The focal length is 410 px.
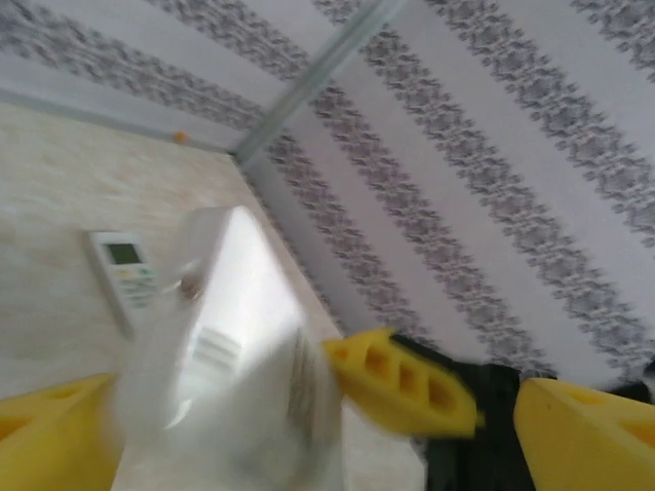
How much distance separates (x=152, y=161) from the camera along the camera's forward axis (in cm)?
59.7

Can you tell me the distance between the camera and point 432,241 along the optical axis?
0.700 m

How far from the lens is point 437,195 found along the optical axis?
694mm

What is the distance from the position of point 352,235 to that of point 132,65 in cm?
44.9

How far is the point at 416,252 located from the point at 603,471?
0.657m

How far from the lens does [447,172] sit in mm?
685

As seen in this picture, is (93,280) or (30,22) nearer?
(93,280)

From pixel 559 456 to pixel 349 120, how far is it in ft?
2.429

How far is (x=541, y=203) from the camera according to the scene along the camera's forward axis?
621 millimetres

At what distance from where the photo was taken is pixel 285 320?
0.108 m

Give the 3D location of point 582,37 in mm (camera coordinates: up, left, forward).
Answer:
(302, -370, 588)

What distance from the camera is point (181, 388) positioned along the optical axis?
68 mm

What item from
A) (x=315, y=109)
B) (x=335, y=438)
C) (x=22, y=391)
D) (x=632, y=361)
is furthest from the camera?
(x=315, y=109)

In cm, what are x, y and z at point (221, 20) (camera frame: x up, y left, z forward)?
(32.8, 15.5, 58.3)

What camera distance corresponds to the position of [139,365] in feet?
0.229

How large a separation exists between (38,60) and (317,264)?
530mm

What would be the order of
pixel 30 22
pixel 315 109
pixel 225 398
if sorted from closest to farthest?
pixel 225 398 → pixel 30 22 → pixel 315 109

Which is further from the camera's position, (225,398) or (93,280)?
(93,280)

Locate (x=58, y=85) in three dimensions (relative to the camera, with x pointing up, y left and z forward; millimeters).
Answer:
(209, 353, 519)

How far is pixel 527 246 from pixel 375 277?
0.259 m

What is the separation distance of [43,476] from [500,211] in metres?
0.673

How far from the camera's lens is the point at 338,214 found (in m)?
0.782

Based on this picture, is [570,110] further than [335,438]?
Yes
